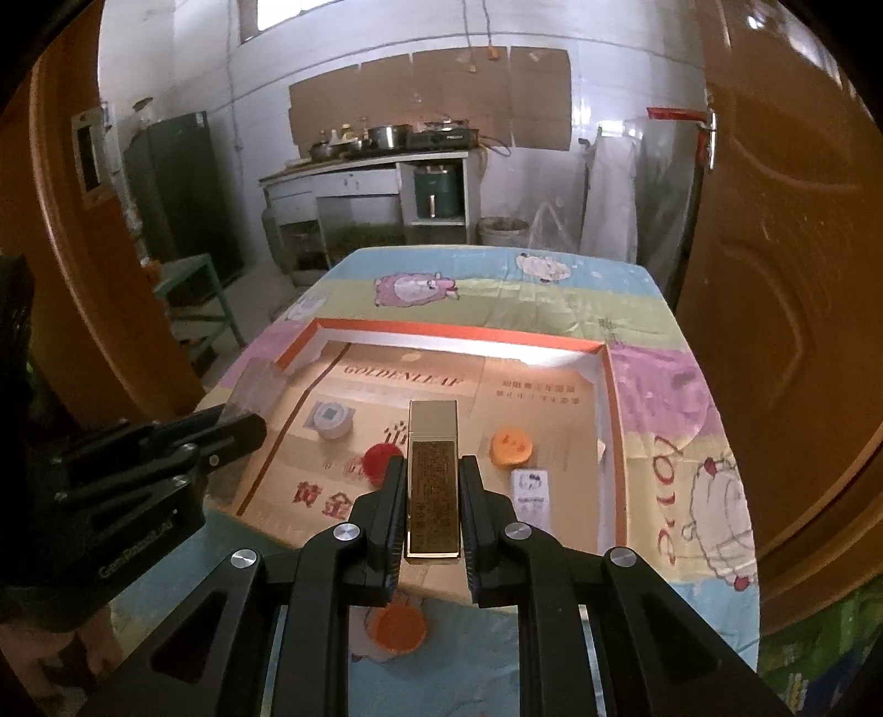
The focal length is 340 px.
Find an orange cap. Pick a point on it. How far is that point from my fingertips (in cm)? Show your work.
Where the fingertips would meet: pixel (438, 471), depth ≈ 12.9 cm
Orange cap: pixel (511, 447), depth ≈ 22.8 cm
Forward = object depth - fingertip depth = 22.8 - 12.9 = 9.9 cm
Right of the fingertips ≈ 5.2 cm
Down from the fingertips ≈ 1.2 cm
Total distance = sqrt(forward^2 + right^2 + down^2) = sqrt(9.9^2 + 5.2^2 + 1.2^2) = 11.2 cm
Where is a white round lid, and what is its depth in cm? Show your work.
Position in the image: (331, 419)
Opposite edges: (326, 439), (338, 402)
Apparent span = sqrt((338 - 326)^2 + (439 - 402)^2) = 39 px
Real span ≈ 3.1 cm
Depth = focal length * real span / apparent span = 340 * 3.1 / 39 = 27.0 cm
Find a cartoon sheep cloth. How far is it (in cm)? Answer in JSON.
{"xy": [650, 326], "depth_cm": 35.6}
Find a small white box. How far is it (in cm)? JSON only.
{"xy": [531, 491], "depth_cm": 20.3}
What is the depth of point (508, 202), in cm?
178.2
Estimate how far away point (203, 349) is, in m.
1.381
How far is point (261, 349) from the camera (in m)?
0.375
